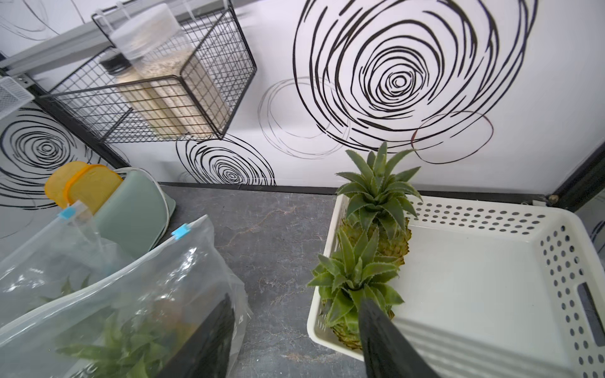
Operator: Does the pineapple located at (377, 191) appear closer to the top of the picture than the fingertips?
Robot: yes
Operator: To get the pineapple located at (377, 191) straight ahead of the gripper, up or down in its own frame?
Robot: down
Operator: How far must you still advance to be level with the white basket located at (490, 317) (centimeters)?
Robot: 14.3 cm
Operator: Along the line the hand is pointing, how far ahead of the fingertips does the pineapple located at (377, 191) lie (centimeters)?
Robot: 17.0 cm
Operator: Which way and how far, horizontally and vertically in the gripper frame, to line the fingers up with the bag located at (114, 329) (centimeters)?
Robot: 17.8 cm left; 11.9 cm down
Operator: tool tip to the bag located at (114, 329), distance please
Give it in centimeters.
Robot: 22.2 cm
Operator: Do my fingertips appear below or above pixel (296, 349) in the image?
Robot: above
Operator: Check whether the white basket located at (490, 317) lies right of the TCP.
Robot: yes
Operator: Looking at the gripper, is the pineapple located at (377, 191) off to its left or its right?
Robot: right
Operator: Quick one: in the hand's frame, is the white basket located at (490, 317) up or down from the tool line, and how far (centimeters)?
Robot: 21.7 cm down
